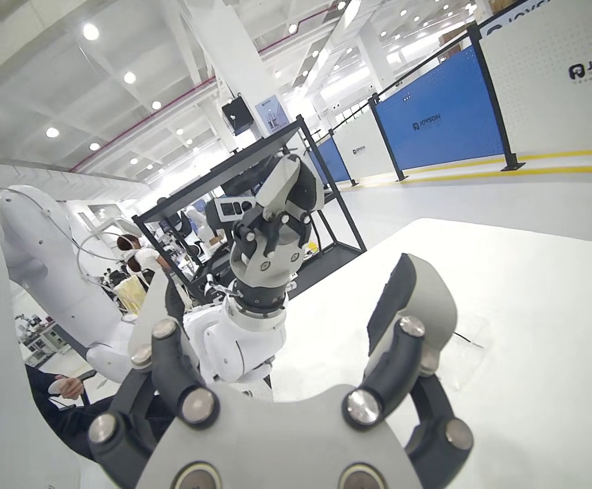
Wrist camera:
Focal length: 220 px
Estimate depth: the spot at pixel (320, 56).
470.2 cm or so.

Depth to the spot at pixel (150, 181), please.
483.5 cm from the camera.

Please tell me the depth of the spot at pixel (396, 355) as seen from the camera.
The depth is 6.7 cm.

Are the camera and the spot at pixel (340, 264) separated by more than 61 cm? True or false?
true

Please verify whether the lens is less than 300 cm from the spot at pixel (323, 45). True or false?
false

